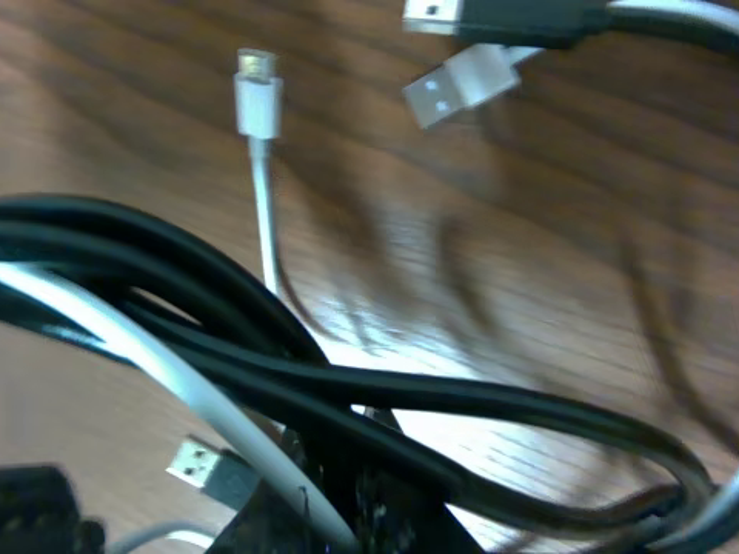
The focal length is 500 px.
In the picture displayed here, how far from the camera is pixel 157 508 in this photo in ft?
0.60

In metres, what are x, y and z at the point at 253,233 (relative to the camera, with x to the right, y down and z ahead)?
(-0.036, -0.014, 0.152)

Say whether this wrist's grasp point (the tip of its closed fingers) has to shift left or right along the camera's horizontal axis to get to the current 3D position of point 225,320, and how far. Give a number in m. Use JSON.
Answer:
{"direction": "left", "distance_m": 0.017}

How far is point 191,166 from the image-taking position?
6.07 inches

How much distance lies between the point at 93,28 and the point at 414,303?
0.448ft

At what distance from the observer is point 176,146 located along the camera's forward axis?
15.4 centimetres

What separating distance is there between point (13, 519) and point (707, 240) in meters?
0.15

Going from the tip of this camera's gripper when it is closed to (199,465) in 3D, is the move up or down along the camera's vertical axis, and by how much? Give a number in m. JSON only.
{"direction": "down", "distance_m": 0.033}

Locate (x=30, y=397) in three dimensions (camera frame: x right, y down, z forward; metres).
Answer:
(-0.137, 0.049, 0.191)

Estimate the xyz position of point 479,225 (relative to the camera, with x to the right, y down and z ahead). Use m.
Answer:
(0.029, -0.014, 0.135)

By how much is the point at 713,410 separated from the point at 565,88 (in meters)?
0.09

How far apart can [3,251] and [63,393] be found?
14.4 centimetres

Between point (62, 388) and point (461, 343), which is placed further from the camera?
point (62, 388)

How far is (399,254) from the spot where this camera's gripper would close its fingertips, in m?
0.06

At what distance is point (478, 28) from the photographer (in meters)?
0.12

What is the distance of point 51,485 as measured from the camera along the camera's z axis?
7.7 centimetres

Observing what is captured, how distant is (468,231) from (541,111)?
34mm

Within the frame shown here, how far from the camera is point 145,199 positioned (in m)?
0.16

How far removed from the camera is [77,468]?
0.19m

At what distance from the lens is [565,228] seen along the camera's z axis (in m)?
0.13

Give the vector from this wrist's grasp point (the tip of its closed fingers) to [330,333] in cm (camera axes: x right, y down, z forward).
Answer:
(-0.5, -1.7, 5.7)

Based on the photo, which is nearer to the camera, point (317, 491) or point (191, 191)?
point (317, 491)

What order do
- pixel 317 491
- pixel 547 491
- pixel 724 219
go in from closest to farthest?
pixel 317 491 < pixel 724 219 < pixel 547 491

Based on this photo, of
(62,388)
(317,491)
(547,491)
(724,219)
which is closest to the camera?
(317,491)

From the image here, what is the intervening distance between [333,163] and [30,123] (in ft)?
0.38

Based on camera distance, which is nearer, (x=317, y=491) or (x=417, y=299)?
(x=317, y=491)

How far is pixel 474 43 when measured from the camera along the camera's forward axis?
0.13 meters
